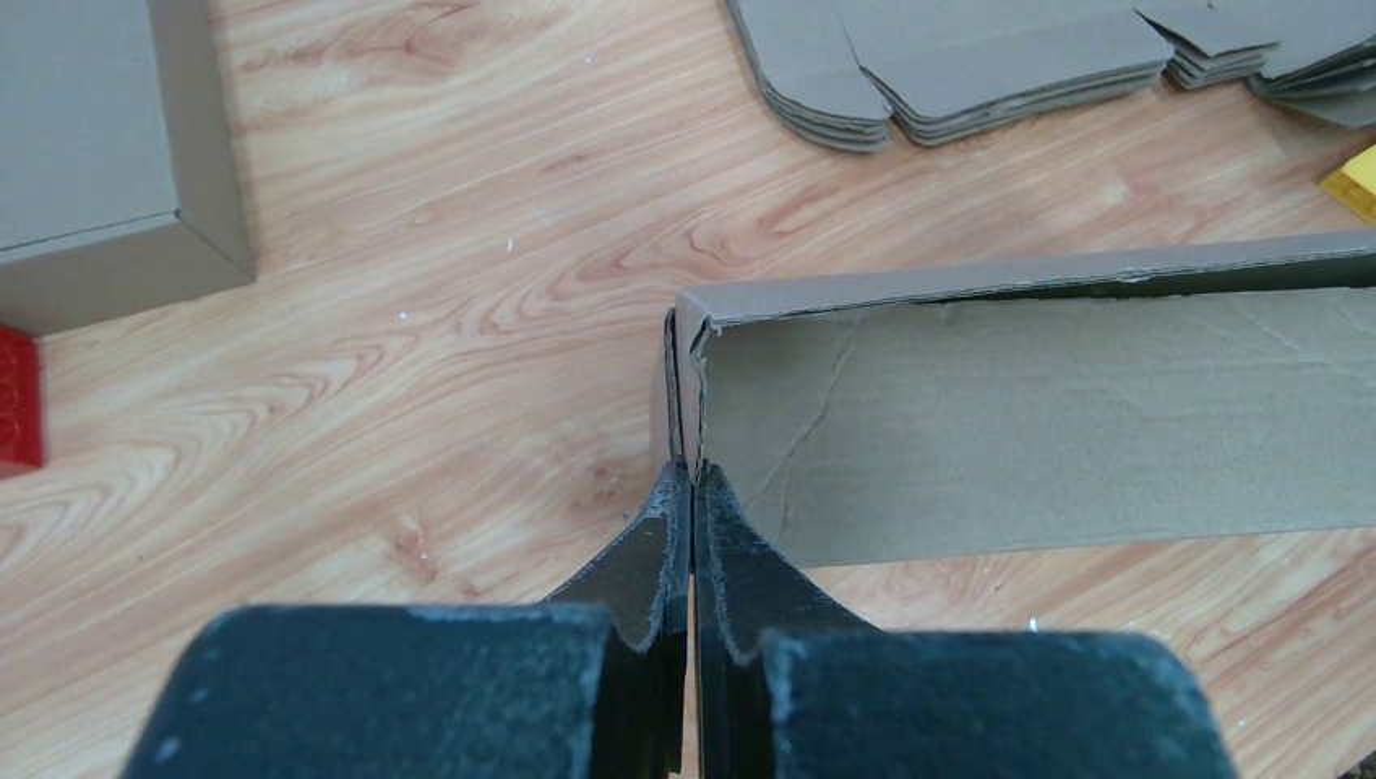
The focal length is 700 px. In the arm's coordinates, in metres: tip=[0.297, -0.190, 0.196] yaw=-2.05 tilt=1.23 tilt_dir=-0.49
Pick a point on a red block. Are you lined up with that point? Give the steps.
Red block: pixel (21, 396)
Spot straight below the gripper: (675, 566)
Offset right in the image ≈ -0.296 m
Offset up in the image ≈ 0.067 m
Image right, in the arm's axes = (cos(yaw), sin(yaw)) = (cos(-2.05), sin(-2.05)) = (-0.461, -0.887)
Image up, in the arm's axes = (-sin(yaw), cos(yaw)) = (0.887, -0.461)
Move = offset right * image right + offset up * image up = -0.296 * (-0.461, -0.887) + 0.067 * (0.887, -0.461) = (0.196, 0.232) m
Target = tip + move = (0.297, -0.190) + (0.196, 0.232) = (0.493, 0.042) m
Distance to move = sqrt(0.196^2 + 0.232^2) = 0.304 m
Lined up (within 0.02 m)? 0.304 >= 0.02, so no
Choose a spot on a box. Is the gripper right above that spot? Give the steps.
Box: pixel (122, 210)
Spot straight below the gripper: (675, 566)
Offset right in the image ≈ -0.233 m
Offset up in the image ≈ 0.132 m
Image right, in the arm's axes = (cos(yaw), sin(yaw)) = (cos(-2.05), sin(-2.05)) = (-0.461, -0.887)
Image up, in the arm's axes = (-sin(yaw), cos(yaw)) = (0.887, -0.461)
Move = offset right * image right + offset up * image up = -0.233 * (-0.461, -0.887) + 0.132 * (0.887, -0.461) = (0.224, 0.146) m
Target = tip + move = (0.297, -0.190) + (0.224, 0.146) = (0.521, -0.044) m
Distance to move = sqrt(0.224^2 + 0.146^2) = 0.267 m
Lined up (within 0.02 m)? 0.267 >= 0.02, so no
